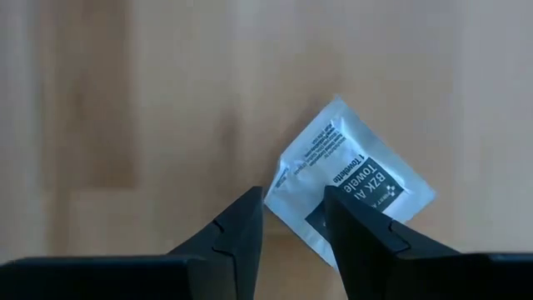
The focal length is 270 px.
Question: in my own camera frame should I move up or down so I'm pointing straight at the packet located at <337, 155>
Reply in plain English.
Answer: Nudge it up.

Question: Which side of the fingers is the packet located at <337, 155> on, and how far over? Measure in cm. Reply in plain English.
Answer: Looks like 1.3 cm to the right.

